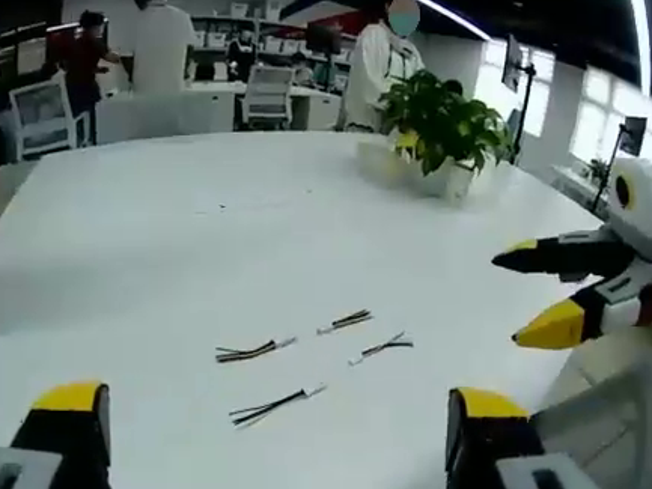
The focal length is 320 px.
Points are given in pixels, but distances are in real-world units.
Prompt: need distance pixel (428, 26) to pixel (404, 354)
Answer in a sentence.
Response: The distance separating pixel (428, 26) and pixel (404, 354) is roughly 7.362 meters.

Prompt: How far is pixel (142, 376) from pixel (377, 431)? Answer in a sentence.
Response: From pixel (142, 376) to pixel (377, 431) it is 0.246 meters.

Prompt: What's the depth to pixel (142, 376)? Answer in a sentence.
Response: Pixel (142, 376) lies at roughly 0.269 meters from the camera.

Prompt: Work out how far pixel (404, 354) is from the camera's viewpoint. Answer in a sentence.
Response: The camera is separated from pixel (404, 354) by 0.369 meters.

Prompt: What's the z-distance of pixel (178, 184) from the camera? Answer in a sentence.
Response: Seen from the camera, pixel (178, 184) lies at a depth of 0.663 meters.

